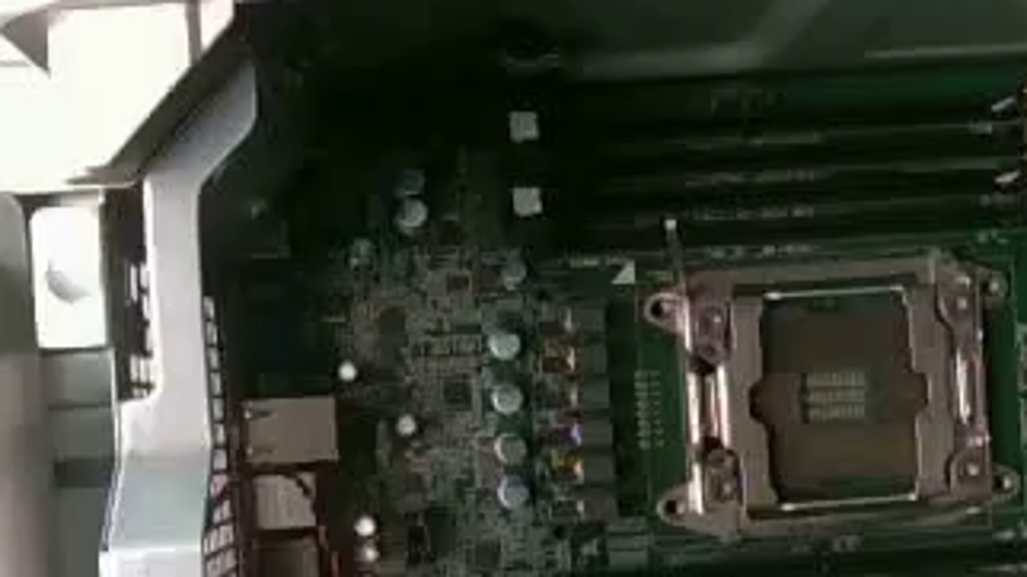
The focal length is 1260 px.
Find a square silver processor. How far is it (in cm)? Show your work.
Pixel: (840, 416)
Opposite edges: (686, 405), (982, 385)
Size in pixels = sqrt((982 - 686)^2 + (405 - 385)^2) = 297 px
Actual size ≈ 8.3 cm
Distance = focal length * actual size / size in pixels = 1260 * 8.3 / 297 = 35.2 cm
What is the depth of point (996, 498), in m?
0.35
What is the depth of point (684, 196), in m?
0.35
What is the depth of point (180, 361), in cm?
21.8
